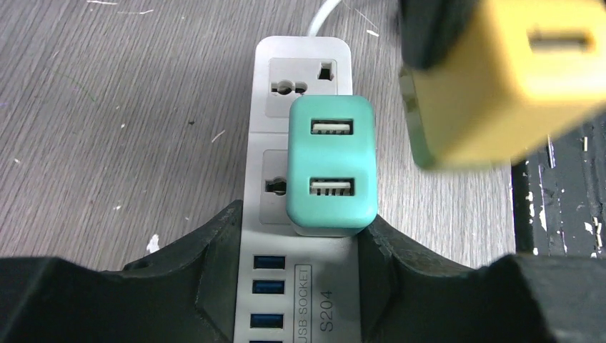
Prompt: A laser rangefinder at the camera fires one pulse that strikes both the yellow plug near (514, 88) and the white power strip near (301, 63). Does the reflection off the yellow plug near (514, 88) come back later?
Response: no

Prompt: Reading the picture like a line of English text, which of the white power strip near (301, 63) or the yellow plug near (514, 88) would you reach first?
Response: the white power strip

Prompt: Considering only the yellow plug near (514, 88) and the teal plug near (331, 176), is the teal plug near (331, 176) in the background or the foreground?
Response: the background

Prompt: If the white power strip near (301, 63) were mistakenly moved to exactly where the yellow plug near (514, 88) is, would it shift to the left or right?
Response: right

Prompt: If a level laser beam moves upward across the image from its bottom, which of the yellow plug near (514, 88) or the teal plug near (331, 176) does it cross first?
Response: the teal plug

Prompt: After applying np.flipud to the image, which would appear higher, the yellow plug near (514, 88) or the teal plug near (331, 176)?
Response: the teal plug

